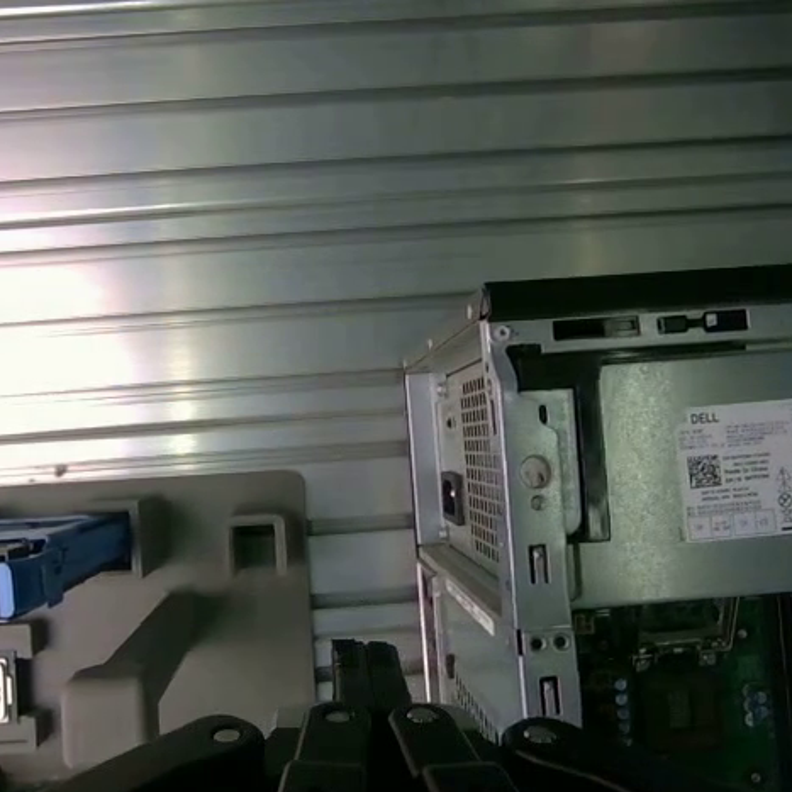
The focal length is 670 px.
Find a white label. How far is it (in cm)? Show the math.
Pixel: (769, 467)
Endpoints: (767, 403), (778, 533)
Span in the image = sqrt((778 - 767)^2 + (533 - 403)^2) = 130 px
Real span ≈ 4.1 cm
Depth = focal length * real span / span in the image = 670 * 4.1 / 130 = 21.1 cm
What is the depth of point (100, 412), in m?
0.366
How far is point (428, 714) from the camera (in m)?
0.115
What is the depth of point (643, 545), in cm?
20.9
